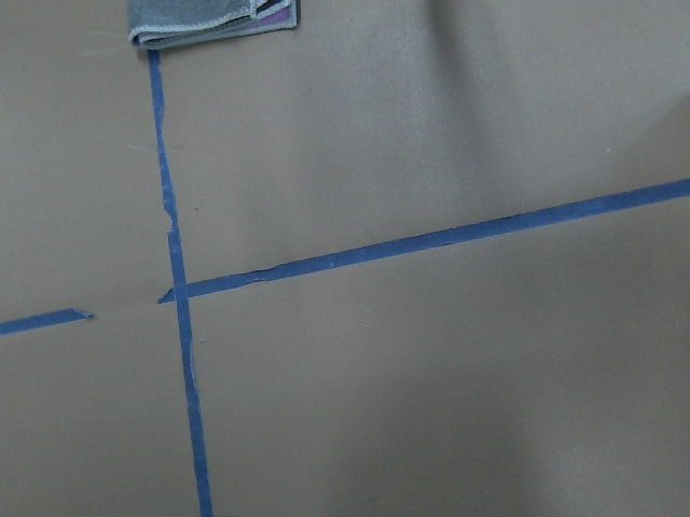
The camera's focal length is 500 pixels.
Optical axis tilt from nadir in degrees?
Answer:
14°
